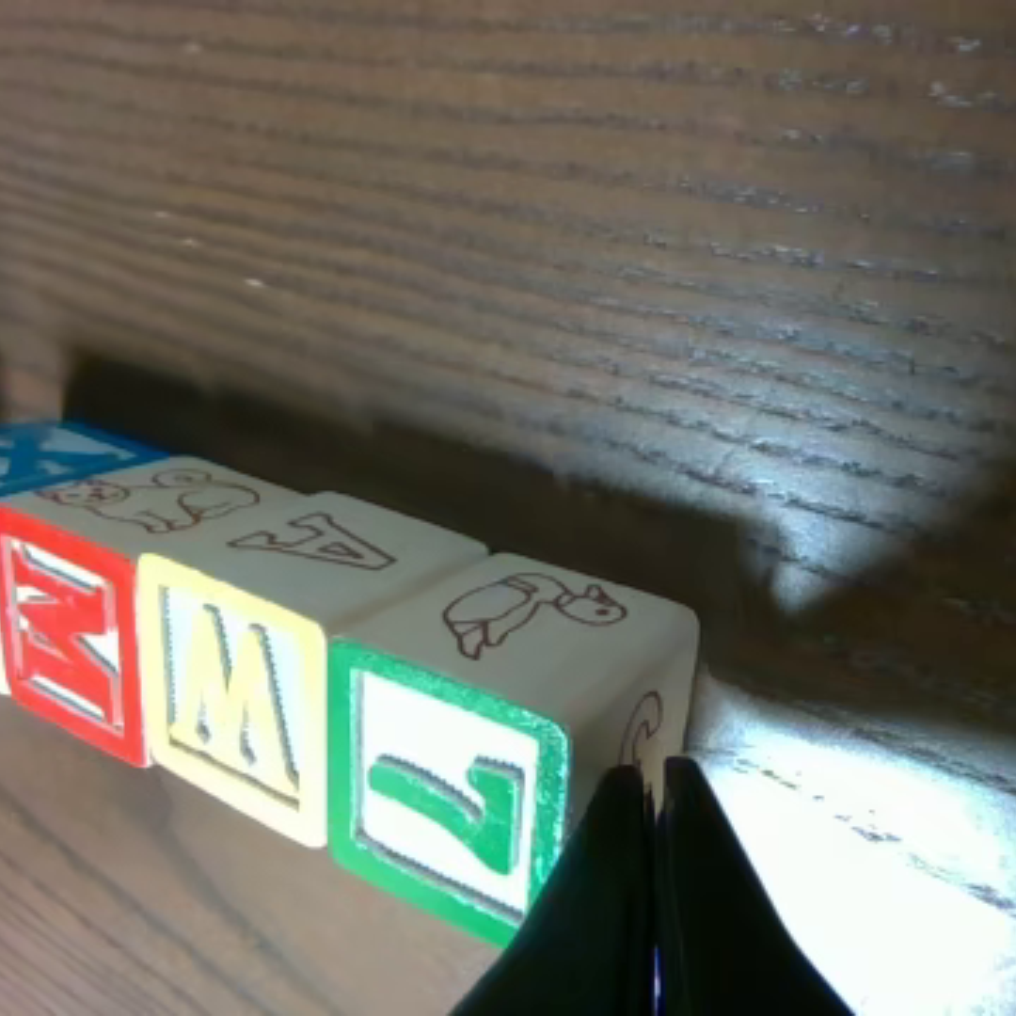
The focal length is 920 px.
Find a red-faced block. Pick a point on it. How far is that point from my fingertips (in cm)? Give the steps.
Where the fingertips would meet: at (633, 840), depth ≈ 9.5 cm
Red-faced block: at (74, 531), depth ≈ 11.0 cm
Ahead = object depth - fingertip depth = 11.0 - 9.5 = 1.5 cm
Right of the fingertips ≈ -6.8 cm
Down from the fingertips ≈ -3.1 cm
Straight-line distance = √(ahead² + right² + down²) = √(1.5² + (-6.8)² + (-3.1)²) = 7.6 cm
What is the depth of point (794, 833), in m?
0.11
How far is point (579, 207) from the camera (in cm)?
10.4
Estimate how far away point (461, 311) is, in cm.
11.4
